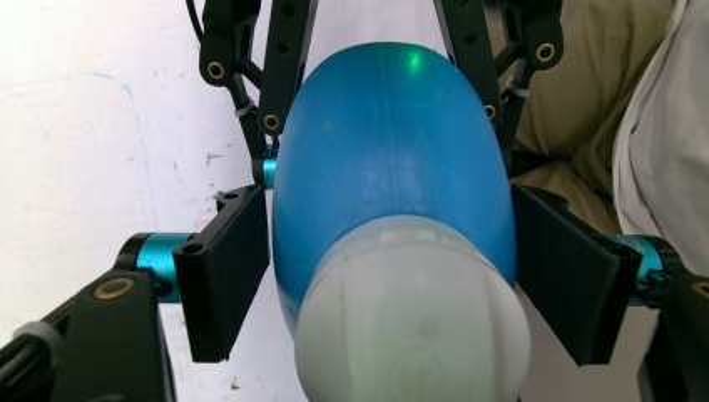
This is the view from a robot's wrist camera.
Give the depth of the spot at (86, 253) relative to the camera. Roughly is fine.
Somewhere near 323 mm.

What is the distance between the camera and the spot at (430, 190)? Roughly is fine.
66 mm from the camera.

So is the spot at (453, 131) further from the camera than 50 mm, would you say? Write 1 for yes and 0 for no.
1

